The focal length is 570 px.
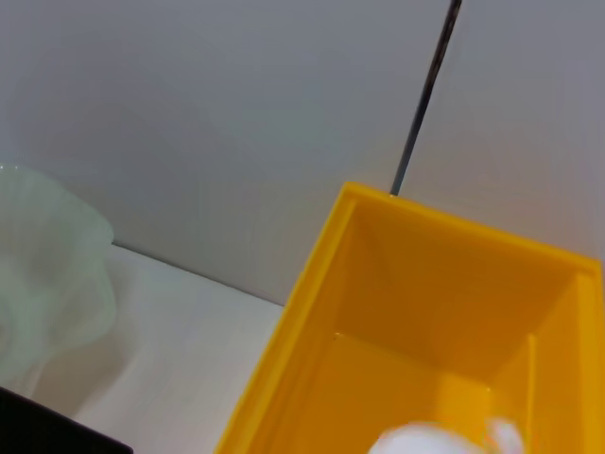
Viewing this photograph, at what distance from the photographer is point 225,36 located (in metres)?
0.291

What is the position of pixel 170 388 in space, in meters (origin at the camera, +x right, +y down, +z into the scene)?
(-0.082, 0.095, 0.342)

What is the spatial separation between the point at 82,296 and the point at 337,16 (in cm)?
21.2

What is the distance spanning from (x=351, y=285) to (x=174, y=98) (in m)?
0.152

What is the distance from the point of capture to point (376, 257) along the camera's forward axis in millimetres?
339

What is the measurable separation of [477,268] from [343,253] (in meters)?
0.076

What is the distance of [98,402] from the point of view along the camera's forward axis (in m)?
0.328

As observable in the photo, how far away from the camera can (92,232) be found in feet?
1.156

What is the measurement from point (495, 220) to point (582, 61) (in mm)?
94

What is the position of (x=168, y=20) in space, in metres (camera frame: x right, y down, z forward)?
(-0.072, -0.106, 0.295)

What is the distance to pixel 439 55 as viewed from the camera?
266 millimetres

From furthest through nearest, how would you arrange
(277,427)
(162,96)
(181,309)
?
1. (181,309)
2. (162,96)
3. (277,427)

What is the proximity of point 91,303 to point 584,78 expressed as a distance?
27.8 centimetres

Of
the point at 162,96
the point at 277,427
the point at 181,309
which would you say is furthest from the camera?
the point at 181,309

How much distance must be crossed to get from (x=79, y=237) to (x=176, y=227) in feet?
0.202

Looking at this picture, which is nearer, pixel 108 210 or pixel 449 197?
pixel 449 197

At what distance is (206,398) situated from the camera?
0.341 meters

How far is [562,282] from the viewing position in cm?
31.1

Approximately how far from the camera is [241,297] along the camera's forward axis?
1.322 ft

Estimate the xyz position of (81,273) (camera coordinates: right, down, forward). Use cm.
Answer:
(-13.6, 2.7, 34.4)

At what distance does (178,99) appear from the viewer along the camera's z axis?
0.323m

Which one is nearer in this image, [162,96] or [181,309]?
[162,96]
